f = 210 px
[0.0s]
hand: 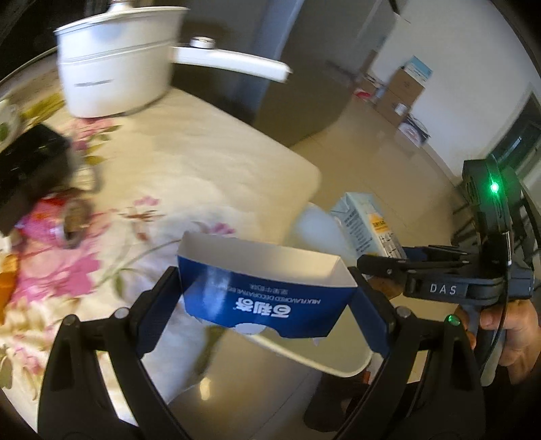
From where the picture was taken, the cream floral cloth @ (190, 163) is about 24.1 cm away.
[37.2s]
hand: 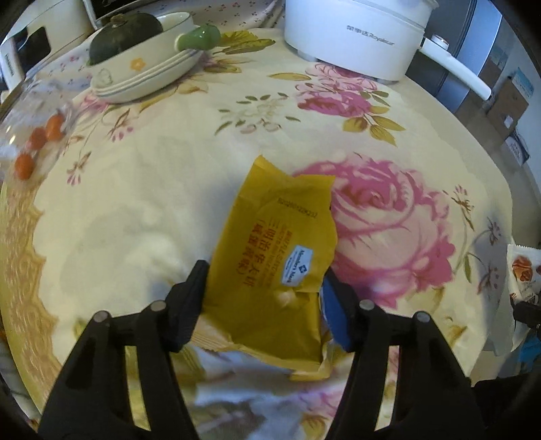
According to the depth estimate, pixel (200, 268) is 10.4 cm from the camera.
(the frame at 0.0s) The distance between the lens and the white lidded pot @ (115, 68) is 17.7 cm.
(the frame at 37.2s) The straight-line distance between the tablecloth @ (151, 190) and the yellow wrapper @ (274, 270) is 10.9 cm.
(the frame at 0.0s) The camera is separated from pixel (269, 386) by 36.3 cm.
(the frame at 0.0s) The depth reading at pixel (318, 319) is 10.0 cm.
